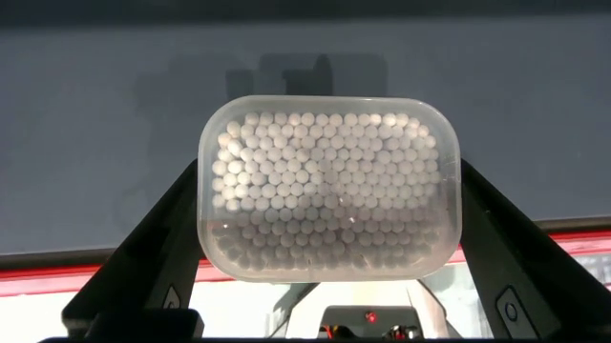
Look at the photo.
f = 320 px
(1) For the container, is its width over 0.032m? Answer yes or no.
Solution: Yes
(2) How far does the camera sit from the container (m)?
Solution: 0.106m
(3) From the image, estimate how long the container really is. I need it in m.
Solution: 0.089m
